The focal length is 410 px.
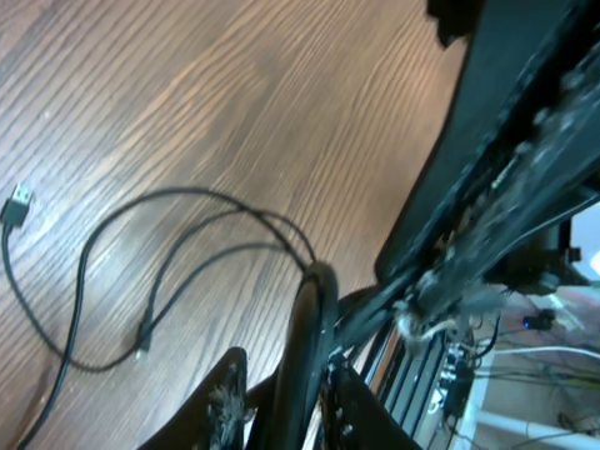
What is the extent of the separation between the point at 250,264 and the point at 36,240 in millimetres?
183

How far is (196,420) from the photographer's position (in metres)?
0.061

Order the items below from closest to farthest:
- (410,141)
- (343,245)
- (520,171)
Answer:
(520,171) → (343,245) → (410,141)

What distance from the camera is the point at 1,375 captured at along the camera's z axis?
0.287 metres

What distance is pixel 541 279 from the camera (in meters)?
0.389

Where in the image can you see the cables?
[294,255]

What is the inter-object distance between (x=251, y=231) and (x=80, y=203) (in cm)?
15.5

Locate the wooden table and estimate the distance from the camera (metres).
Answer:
[201,75], 0.405 metres

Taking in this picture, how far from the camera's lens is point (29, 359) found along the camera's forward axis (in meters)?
0.297

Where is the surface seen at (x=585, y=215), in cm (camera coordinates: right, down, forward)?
(25.3, -0.8, 36.3)

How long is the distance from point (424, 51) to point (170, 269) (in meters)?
0.472

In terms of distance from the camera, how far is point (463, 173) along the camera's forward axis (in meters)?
0.082

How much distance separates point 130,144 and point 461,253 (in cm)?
34.1

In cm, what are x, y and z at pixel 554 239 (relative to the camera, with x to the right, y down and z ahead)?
(23.7, 1.3, 38.3)

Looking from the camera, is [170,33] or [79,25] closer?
[79,25]

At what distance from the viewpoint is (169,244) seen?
36.3cm

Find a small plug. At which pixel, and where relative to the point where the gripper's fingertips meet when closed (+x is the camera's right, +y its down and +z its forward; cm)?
(18, 205), offset (-21.6, -4.9, 21.3)

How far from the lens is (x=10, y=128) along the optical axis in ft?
1.029

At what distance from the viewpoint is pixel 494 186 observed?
0.264 feet

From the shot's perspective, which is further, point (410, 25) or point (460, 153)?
point (410, 25)
